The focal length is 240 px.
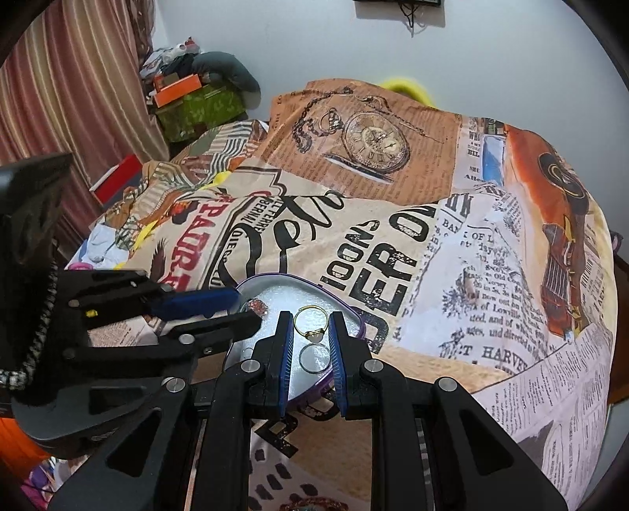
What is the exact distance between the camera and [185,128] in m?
1.219

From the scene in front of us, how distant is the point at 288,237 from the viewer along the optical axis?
247 millimetres

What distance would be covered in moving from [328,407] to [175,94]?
1526 mm

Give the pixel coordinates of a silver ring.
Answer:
(313, 359)

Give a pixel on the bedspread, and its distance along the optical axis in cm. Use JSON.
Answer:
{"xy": [452, 275], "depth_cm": 18.5}

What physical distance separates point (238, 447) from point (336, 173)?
387 millimetres

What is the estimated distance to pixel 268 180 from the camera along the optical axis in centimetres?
40.0

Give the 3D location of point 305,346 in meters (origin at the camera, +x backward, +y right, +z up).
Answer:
(-0.158, -0.001, -0.059)

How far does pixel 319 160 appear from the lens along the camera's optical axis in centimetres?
38.8

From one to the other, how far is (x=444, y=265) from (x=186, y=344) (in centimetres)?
20.6

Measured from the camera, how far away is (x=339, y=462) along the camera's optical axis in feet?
0.327

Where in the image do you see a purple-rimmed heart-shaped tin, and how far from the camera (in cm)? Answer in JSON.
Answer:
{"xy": [354, 315], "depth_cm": 15.0}

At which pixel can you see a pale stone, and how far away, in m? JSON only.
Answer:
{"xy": [315, 337], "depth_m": 0.156}

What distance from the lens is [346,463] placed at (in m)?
0.098

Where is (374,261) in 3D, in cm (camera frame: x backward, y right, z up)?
(-20.2, 5.8, -0.1)

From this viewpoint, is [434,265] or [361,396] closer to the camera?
[361,396]

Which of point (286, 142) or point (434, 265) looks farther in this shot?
point (286, 142)

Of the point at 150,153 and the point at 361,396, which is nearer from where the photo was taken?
the point at 361,396

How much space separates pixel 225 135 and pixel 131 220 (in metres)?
0.505

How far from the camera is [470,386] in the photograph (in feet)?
0.362

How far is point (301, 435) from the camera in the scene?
0.123 meters
